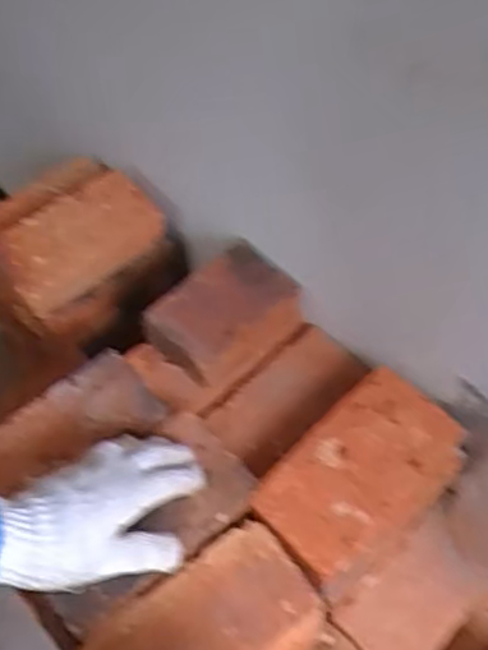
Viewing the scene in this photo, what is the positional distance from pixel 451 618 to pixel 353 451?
0.219 m

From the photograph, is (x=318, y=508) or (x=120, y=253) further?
(x=120, y=253)

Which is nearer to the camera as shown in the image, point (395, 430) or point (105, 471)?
point (105, 471)

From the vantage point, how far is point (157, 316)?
29.83 inches

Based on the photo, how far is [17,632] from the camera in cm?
116.1

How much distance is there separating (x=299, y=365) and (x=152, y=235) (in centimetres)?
24.9

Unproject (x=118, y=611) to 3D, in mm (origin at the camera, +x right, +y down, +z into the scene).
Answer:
(-102, 232, 613)

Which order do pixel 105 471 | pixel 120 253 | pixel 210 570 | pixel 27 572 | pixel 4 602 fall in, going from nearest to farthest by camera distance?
pixel 27 572
pixel 105 471
pixel 210 570
pixel 120 253
pixel 4 602

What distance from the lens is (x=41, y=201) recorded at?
890 mm

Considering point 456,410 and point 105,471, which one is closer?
point 105,471

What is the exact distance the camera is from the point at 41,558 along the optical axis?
0.519 metres

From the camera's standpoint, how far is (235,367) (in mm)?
760

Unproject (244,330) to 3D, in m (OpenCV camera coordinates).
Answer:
(0.001, 0.005, 0.731)

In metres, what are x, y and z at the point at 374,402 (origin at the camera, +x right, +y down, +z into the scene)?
(0.125, 0.074, 0.700)

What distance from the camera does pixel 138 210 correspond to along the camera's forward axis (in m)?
0.876

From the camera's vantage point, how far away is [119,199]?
0.888 meters

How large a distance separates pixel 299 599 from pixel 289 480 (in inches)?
3.91

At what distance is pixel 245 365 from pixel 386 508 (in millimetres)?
206

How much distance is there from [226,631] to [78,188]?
54.9 centimetres

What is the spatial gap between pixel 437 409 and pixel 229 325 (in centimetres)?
21.9

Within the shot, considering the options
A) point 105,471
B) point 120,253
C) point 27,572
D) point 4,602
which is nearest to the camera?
point 27,572

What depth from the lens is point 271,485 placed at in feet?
2.167

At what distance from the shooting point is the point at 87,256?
33.72 inches
